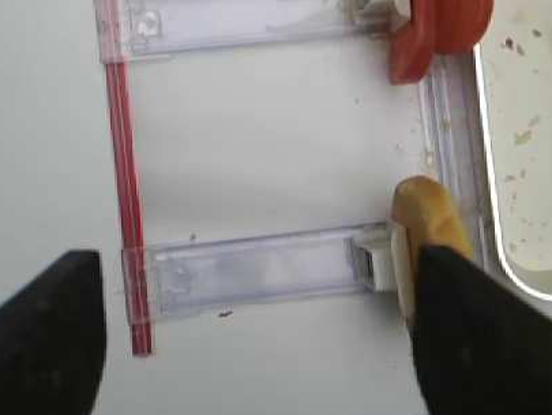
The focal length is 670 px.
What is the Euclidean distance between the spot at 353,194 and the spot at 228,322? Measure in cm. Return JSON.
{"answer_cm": 9.4}
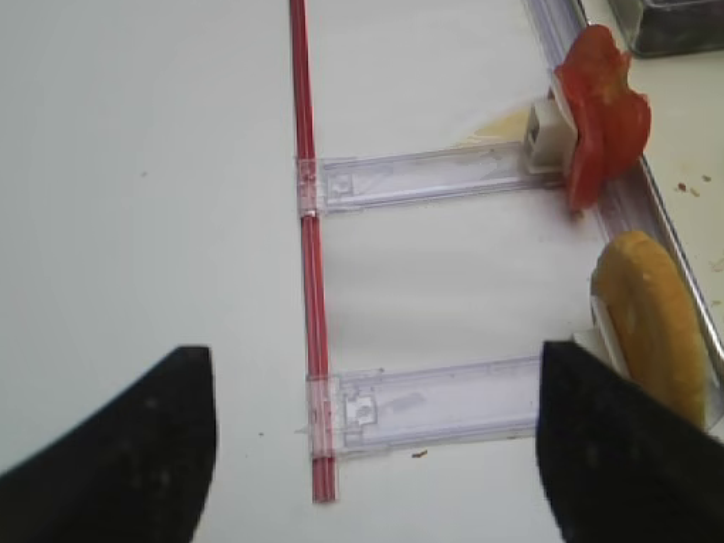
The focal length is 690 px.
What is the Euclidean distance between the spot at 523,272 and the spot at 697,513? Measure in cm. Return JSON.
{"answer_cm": 30.5}
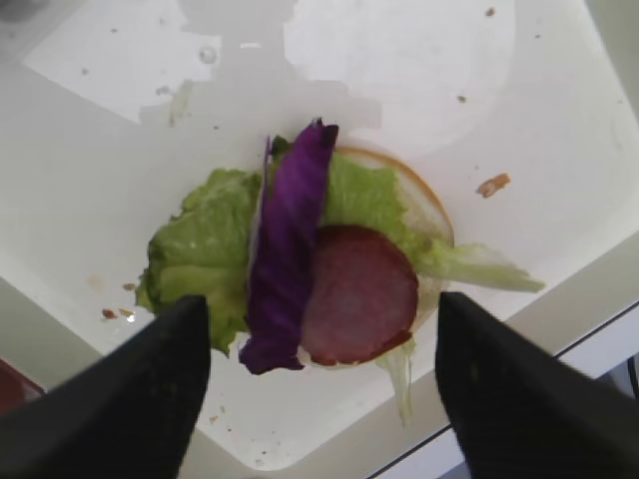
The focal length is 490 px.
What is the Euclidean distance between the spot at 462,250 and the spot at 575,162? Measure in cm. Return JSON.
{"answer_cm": 6.8}
